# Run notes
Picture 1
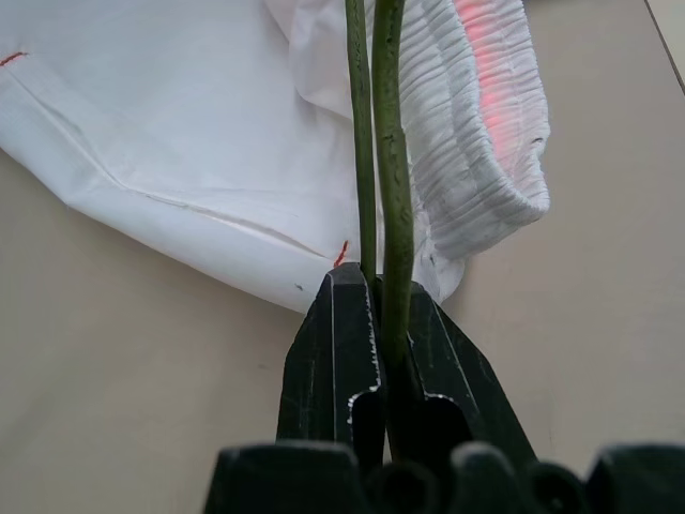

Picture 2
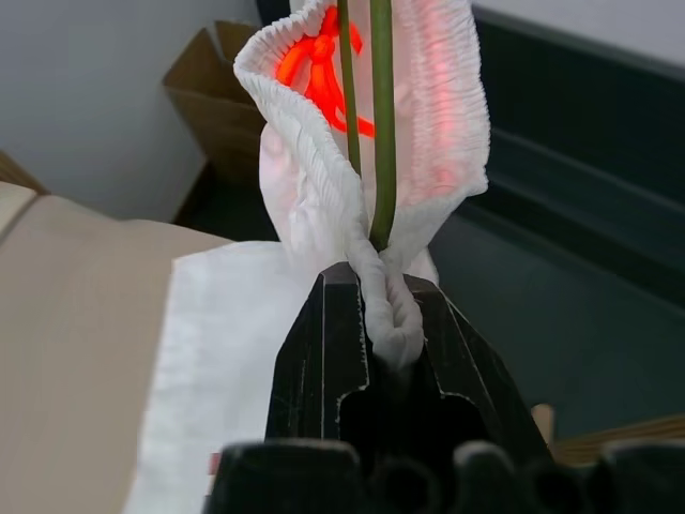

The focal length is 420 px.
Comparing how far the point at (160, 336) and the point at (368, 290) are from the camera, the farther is the point at (160, 336).
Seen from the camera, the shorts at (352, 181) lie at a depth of 0.088 meters.
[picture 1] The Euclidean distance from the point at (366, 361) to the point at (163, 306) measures 0.099 meters.
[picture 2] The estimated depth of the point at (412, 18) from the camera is 0.100 meters.
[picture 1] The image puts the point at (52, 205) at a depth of 0.142 meters.
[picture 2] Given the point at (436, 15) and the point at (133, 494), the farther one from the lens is the point at (133, 494).
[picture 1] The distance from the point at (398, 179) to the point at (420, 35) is 0.064 meters.
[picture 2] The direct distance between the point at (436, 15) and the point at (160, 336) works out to 0.317 meters.
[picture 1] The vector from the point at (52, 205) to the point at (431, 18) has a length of 0.132 meters.
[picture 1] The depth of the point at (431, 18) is 0.104 meters.
